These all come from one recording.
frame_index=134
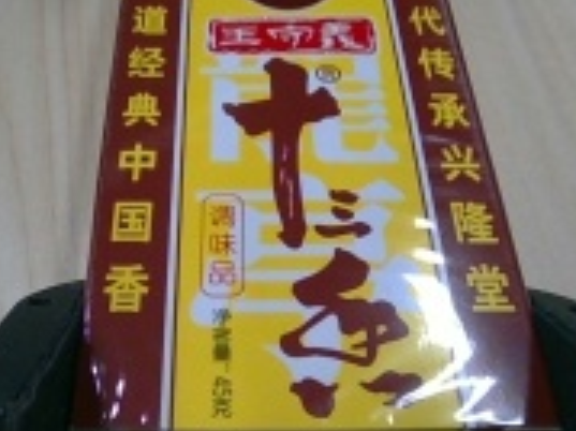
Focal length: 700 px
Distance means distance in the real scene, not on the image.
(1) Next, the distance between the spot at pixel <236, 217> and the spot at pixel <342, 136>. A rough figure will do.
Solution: About 2 cm
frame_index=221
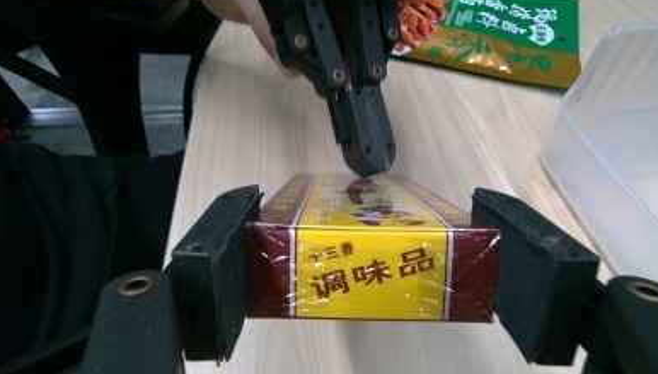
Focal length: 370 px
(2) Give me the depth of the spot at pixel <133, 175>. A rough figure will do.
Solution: About 34 cm
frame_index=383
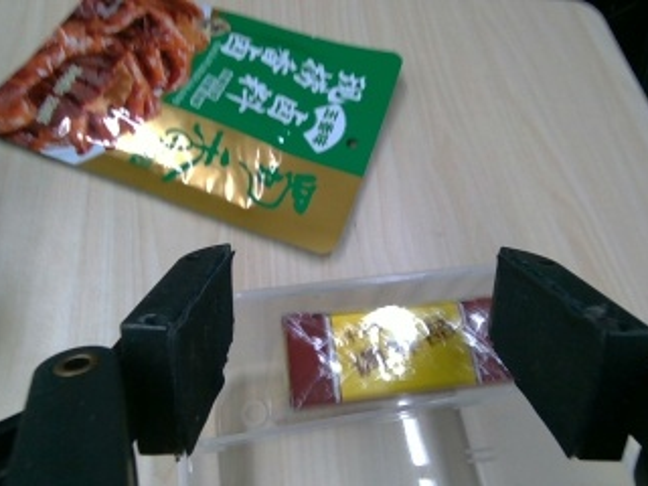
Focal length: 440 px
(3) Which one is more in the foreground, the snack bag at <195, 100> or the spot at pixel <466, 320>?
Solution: The spot at pixel <466, 320>
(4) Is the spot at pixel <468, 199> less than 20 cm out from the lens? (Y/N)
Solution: N
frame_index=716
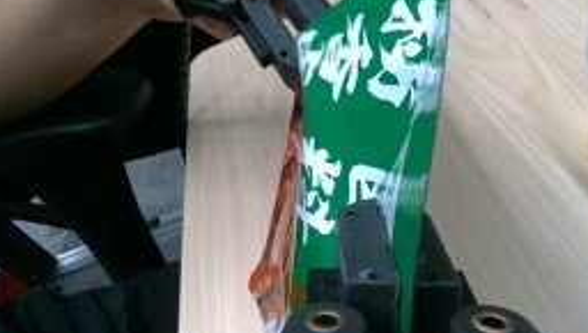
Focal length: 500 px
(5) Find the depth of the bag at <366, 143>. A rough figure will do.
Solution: About 12 cm
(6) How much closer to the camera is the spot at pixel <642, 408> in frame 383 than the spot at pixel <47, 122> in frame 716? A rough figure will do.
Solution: 35 cm
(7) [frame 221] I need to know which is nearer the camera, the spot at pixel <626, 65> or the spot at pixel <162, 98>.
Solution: The spot at pixel <626, 65>
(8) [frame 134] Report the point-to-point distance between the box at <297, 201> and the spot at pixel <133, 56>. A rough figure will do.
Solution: About 3 cm
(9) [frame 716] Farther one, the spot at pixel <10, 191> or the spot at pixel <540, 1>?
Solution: The spot at pixel <10, 191>
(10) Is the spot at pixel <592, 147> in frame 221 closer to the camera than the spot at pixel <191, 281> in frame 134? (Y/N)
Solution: N
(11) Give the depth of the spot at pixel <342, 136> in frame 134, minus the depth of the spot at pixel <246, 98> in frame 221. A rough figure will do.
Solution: -22 cm
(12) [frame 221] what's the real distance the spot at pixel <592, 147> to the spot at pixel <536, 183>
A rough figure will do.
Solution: About 5 cm
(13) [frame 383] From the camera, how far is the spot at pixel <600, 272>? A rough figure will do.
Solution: About 28 cm
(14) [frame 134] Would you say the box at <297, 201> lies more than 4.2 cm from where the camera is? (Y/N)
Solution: Y
